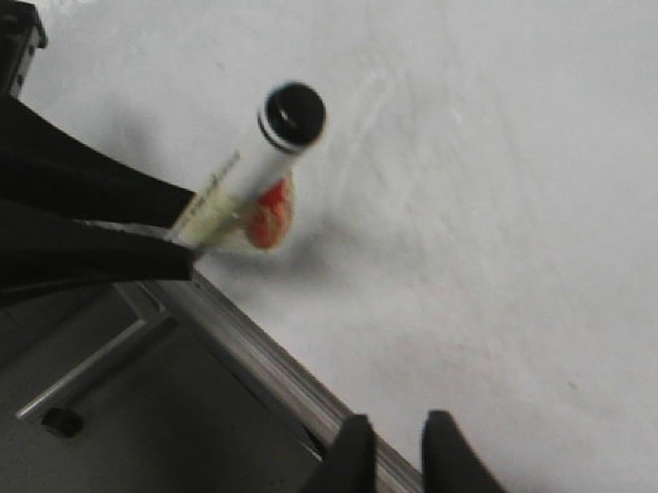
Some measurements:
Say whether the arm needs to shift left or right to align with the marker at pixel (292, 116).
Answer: Left.
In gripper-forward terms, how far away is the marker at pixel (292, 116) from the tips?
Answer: About 6 cm.
